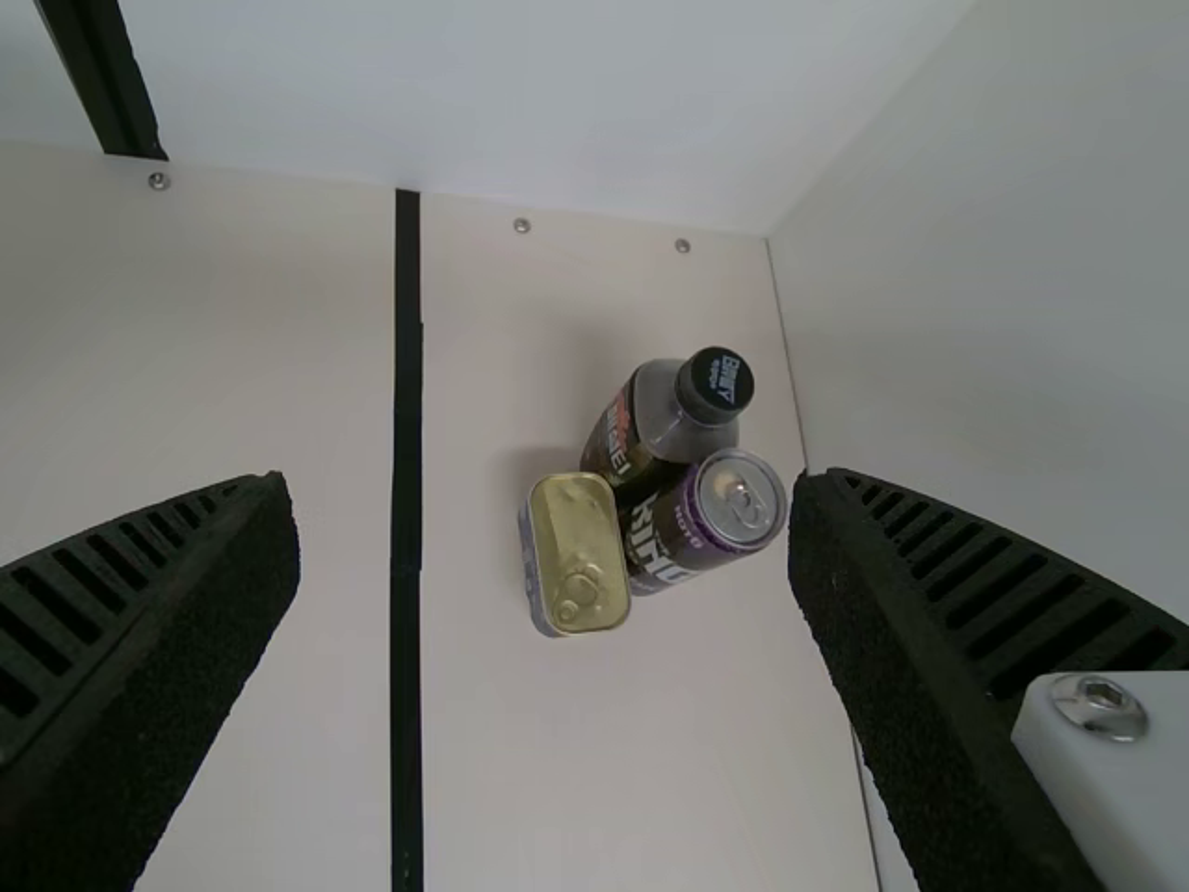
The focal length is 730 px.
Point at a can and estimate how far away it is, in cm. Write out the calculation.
Position in the image: (725, 511)
Edge pixels: (683, 479), (717, 565)
Size in the image = √((717 - 683)² + (565 - 479)²) = 92 px
True size ≈ 5.0 cm
Distance from the camera = focal length · true size / size in the image = 730 · 5.0 / 92 = 39.7 cm
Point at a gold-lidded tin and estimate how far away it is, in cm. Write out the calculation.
Position in the image: (571, 547)
Edge pixels: (560, 473), (583, 632)
Size in the image = √((583 - 560)² + (632 - 473)²) = 161 px
True size ≈ 9.8 cm
Distance from the camera = focal length · true size / size in the image = 730 · 9.8 / 161 = 44.4 cm
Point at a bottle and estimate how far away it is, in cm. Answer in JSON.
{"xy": [675, 413], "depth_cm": 40.4}
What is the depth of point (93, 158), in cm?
49.2
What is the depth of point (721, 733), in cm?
48.9
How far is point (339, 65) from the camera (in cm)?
44.8
